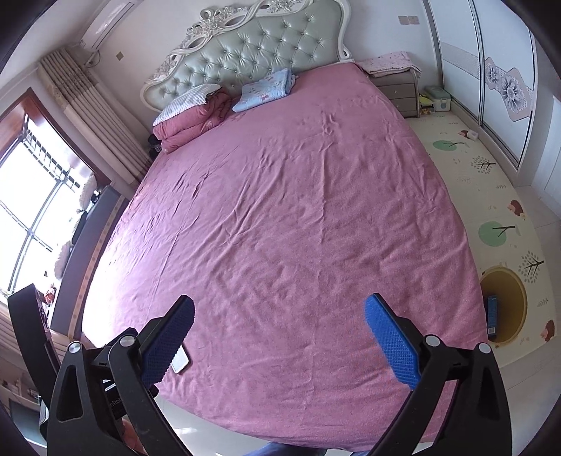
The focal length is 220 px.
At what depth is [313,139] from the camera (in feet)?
2.643

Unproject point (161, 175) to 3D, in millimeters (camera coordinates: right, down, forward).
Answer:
(-914, -465, 1445)

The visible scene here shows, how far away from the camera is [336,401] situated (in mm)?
313

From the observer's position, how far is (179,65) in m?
1.378

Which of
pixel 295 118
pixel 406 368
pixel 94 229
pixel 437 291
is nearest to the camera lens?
pixel 406 368

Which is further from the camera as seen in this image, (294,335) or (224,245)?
(224,245)

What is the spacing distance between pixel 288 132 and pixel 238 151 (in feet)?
0.882

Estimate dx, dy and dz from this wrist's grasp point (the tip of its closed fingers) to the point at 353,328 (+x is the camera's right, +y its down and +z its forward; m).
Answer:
(0.149, 0.152, 0.261)

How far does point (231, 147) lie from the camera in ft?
3.566

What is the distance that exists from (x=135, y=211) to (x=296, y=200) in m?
1.244

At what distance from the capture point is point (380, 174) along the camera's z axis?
0.575 metres

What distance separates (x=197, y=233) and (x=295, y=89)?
1.206 meters

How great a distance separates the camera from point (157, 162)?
5.511ft

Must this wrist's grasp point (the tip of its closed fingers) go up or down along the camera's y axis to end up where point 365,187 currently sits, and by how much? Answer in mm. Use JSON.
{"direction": "up", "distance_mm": 177}

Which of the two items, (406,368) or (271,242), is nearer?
(406,368)

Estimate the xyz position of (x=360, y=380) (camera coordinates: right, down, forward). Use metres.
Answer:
(0.154, 0.274, 0.322)

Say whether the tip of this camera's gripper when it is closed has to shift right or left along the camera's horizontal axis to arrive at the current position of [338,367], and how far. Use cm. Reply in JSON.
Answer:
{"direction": "right", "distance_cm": 11.6}

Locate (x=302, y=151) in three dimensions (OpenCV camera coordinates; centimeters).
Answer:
(8.9, -33.1, 79.2)

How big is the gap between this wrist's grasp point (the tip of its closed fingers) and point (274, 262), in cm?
43.9

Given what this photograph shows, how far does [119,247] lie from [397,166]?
151.1 cm

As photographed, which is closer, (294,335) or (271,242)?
(294,335)

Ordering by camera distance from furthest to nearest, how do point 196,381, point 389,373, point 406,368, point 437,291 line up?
point 196,381, point 437,291, point 389,373, point 406,368

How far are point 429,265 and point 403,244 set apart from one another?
0.271 ft

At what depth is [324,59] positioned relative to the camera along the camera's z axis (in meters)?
1.291

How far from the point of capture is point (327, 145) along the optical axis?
29.48 inches

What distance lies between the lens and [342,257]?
49.3 cm

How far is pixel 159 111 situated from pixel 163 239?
180.2 centimetres
